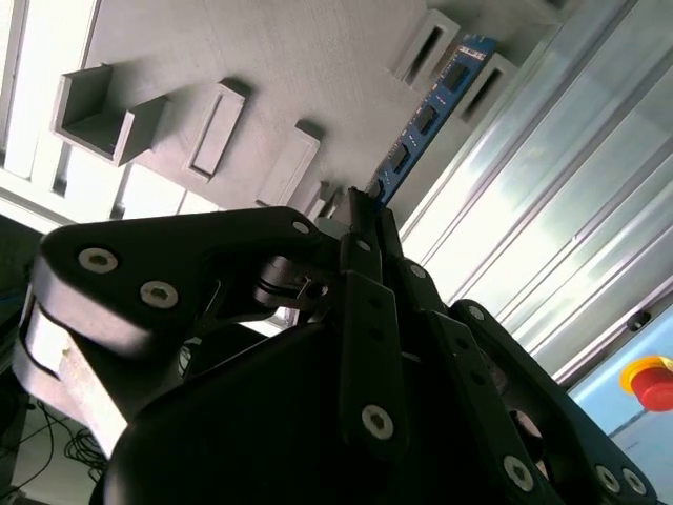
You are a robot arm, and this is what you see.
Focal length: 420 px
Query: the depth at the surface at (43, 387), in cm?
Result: 8.3 cm.
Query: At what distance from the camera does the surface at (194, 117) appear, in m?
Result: Around 0.242 m.
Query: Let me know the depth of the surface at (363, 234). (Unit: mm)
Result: Maybe 134 mm.
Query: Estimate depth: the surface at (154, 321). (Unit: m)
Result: It's 0.069 m away.
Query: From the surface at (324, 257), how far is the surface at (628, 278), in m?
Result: Straight line: 0.268 m.
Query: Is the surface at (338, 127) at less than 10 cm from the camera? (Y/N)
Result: N
